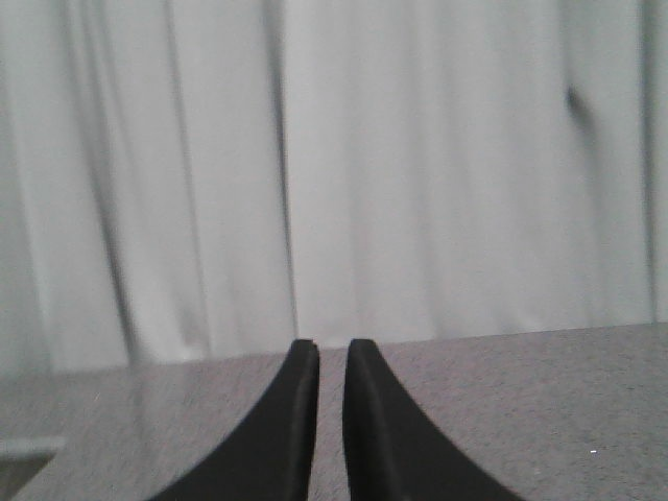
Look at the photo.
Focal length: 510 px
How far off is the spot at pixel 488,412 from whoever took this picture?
48.0 centimetres.
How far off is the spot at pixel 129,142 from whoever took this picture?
65.3 centimetres.
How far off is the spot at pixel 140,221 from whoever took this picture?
68.3 centimetres.
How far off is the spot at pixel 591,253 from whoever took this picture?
62.9 centimetres.
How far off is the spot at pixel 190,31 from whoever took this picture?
59.7 centimetres.
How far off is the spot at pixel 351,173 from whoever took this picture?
62.2 centimetres.
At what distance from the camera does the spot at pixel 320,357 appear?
64.9 centimetres.
